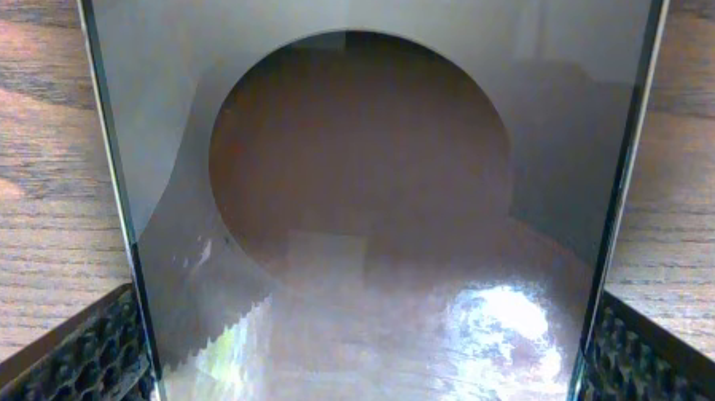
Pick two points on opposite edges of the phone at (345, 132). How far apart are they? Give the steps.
Physical size ≈ 8.4 cm
Opposite edges: (104, 132), (637, 132)
Apparent size = 637 - 104 = 533 px
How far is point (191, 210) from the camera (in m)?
0.086
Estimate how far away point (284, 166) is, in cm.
8.1
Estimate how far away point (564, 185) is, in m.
0.081
